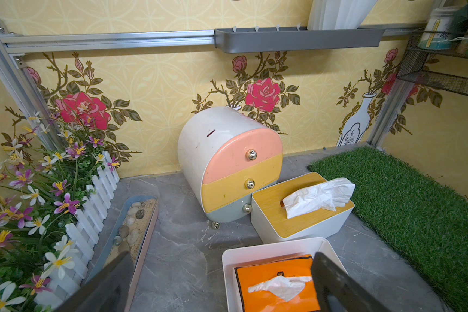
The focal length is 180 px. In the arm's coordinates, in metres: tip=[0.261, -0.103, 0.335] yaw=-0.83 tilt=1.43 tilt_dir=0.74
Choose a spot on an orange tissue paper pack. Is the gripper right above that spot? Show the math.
Orange tissue paper pack: pixel (276, 289)
Going straight down, the gripper lands: below the picture
Offset right in the picture ≈ 0.093 m
Offset up in the picture ≈ 0.079 m
Picture right, in the arm's axes = (cos(yaw), sin(yaw)) = (cos(-0.83), sin(-0.83)) = (0.675, -0.738)
Picture up, in the arm's axes = (-sin(yaw), cos(yaw)) = (0.738, 0.675)
Move = offset right · picture right + offset up · picture up = 0.093 · (0.675, -0.738) + 0.079 · (0.738, 0.675) = (0.121, -0.015) m
New position = tip + move = (0.261, -0.103) + (0.121, -0.015) = (0.382, -0.118) m
Length of the move = √(0.121² + (-0.015)²) = 0.122 m
Lined up (within 0.02 m)? 0.122 ≥ 0.02, so no
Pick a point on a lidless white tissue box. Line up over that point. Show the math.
Lidless white tissue box: pixel (228, 255)
Going straight down, the gripper lands: below the picture
Offset right in the picture ≈ 0.018 m
Offset up in the picture ≈ 0.134 m
Picture right, in the arm's axes = (cos(yaw), sin(yaw)) = (cos(-0.83), sin(-0.83)) = (0.675, -0.738)
Picture up, in the arm's axes = (-sin(yaw), cos(yaw)) = (0.738, 0.675)
Move = offset right · picture right + offset up · picture up = 0.018 · (0.675, -0.738) + 0.134 · (0.738, 0.675) = (0.111, 0.077) m
New position = tip + move = (0.261, -0.103) + (0.111, 0.077) = (0.372, -0.026) m
Length of the move = √(0.111² + 0.077²) = 0.135 m
Lined up before moving (within 0.02 m)? 0.135 ≥ 0.02, so no
